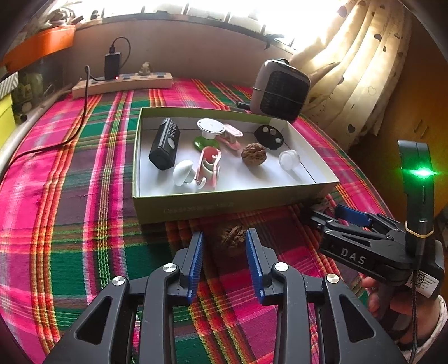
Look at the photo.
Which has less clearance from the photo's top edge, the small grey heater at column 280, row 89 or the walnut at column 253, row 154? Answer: the small grey heater
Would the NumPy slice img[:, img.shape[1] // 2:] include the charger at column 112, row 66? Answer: no
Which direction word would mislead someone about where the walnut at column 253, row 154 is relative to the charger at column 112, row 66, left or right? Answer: left
